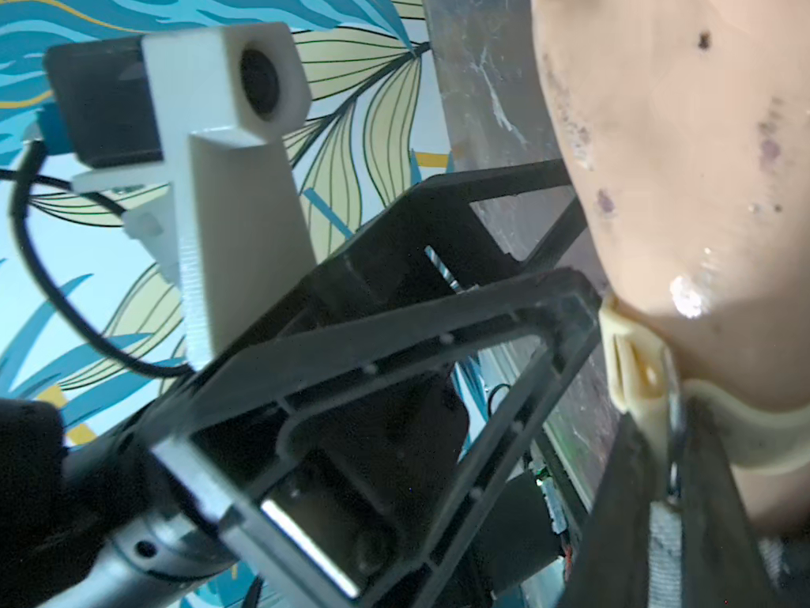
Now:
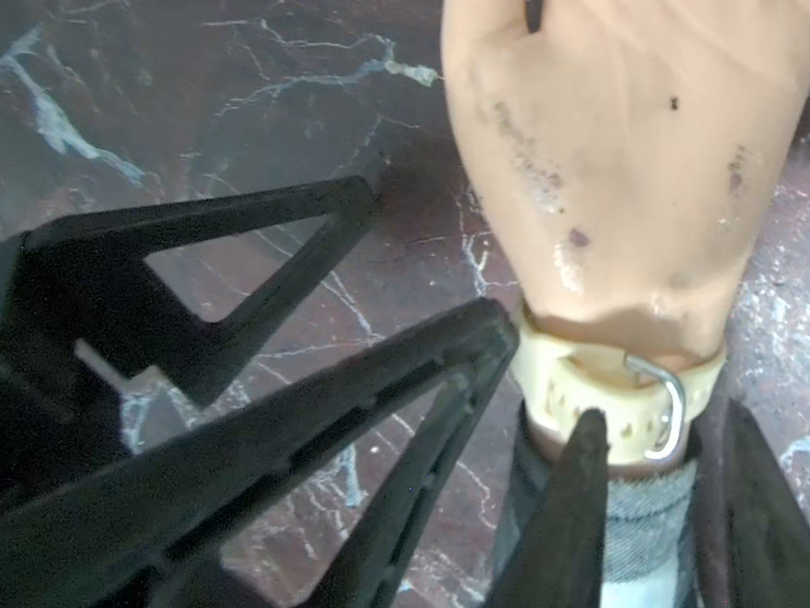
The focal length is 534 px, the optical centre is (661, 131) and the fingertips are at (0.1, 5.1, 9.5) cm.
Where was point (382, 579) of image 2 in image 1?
[468, 496]
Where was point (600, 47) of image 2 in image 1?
out of view
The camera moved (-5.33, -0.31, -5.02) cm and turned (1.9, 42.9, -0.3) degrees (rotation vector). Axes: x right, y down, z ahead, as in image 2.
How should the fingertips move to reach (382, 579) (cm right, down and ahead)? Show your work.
In image 1: (468, 496)
Lens distortion: small
Corrected for the turn = (468, 496) rotated by (-1.9, -42.9, 0.3) degrees = (-421, 942)
Shift in x = -421 - 382 = -803 px
Pixels from centre = -421 - 661 = -1082 px
Depth = (focal length * move right - pixels from centre * move ahead) / shift = (534 * (-5.33) - (-1082) * (-5.02)) / (-803) = (-2846.22 - 5431.64) / (-803) = -8277.86 / (-803) = 10.3 cm
Right of the camera ~ -5.4 cm
Down from the camera ~ 8.1 cm
From the fingertips = (right, down, depth) - fingertips = (-5.4, 8.1, 10.3) - (0.1, 5.1, 9.5) = (-5.5, 3.0, 0.8) cm
Between the fingers? no
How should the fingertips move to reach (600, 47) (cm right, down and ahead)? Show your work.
In image 1: out of view, so can't triangulate
Depth by eye ~ 12.0 cm
Right of the camera = (x - centre x) * depth / focal length = (600 - 661) * 12.0 / 534 = -1.4 cm
Down from the camera = (y - centre y) * depth / focal length = (47 - 131) * 12.0 / 534 = -1.9 cm
From the fingertips = (right, down, depth) - fingertips = (-1.4, -1.9, 12.0) - (0.1, 5.1, 9.5) = (-1.5, -7.0, 2.5) cm
Between the fingers? no
